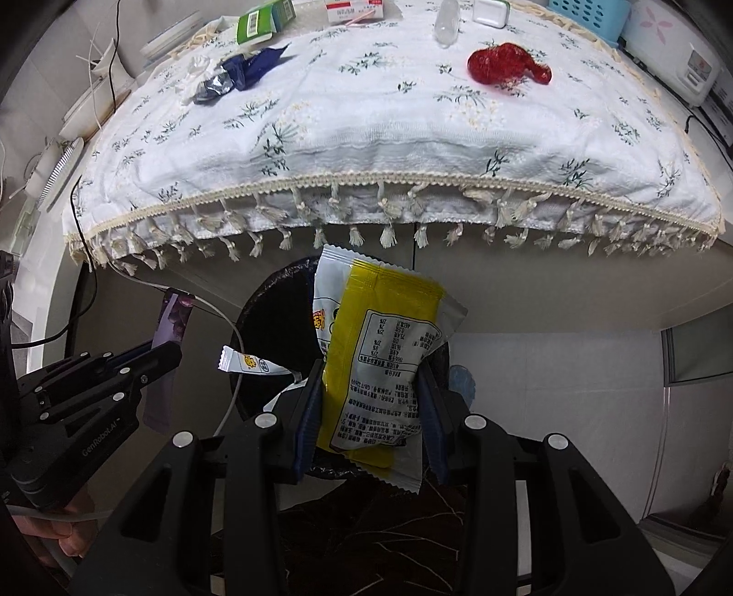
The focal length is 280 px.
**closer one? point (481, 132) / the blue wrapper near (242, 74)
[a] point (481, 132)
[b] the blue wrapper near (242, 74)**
[a]

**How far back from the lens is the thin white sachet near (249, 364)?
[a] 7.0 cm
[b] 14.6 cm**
[b]

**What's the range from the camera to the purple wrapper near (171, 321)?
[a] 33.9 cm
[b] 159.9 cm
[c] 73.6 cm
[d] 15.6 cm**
[d]

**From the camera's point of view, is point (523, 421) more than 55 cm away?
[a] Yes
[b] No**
[a]

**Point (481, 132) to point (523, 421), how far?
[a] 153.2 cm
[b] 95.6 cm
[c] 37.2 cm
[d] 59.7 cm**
[b]

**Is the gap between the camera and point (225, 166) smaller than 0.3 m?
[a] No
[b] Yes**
[b]

